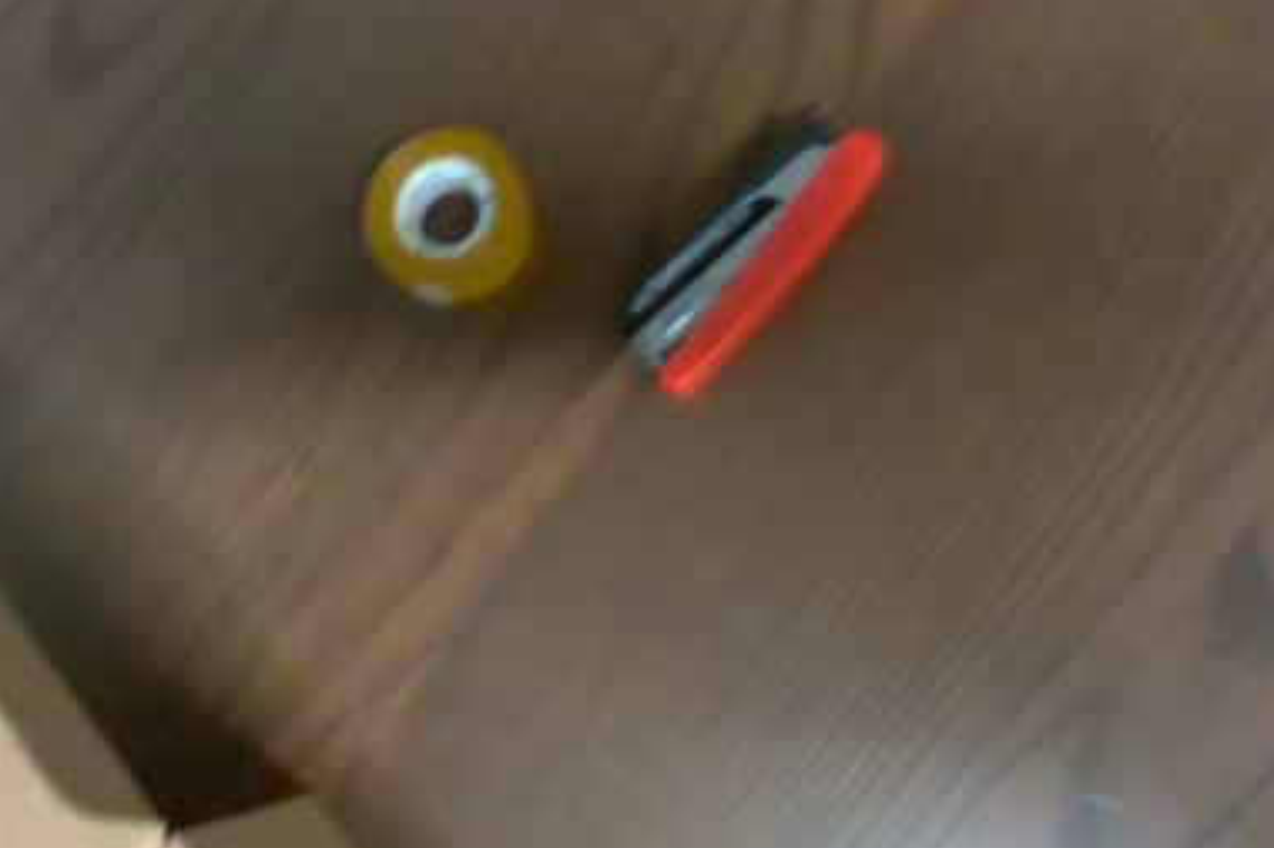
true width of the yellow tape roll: 0.06m
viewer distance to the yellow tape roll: 0.39m
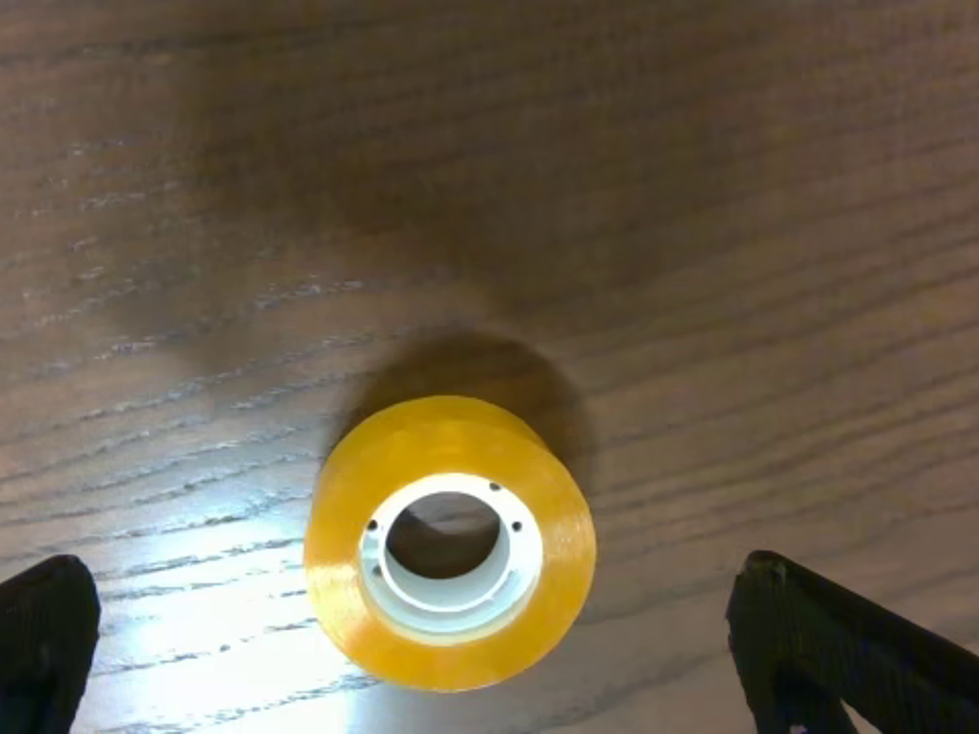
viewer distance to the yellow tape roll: 0.13m
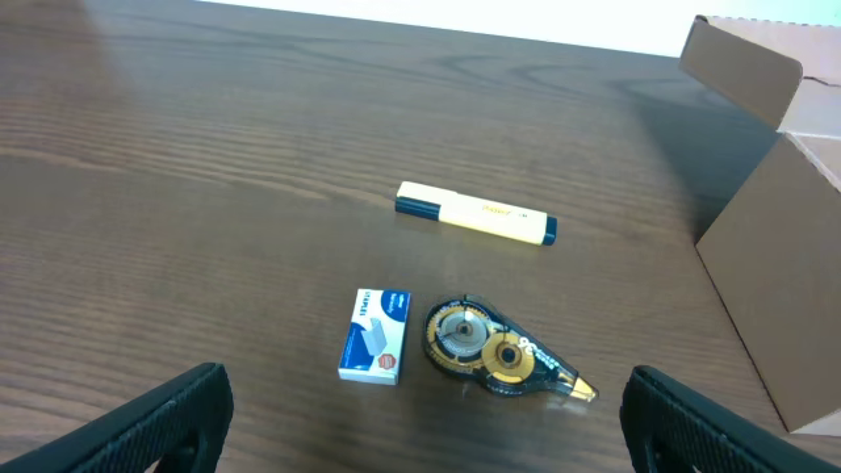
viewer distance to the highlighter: 0.30m
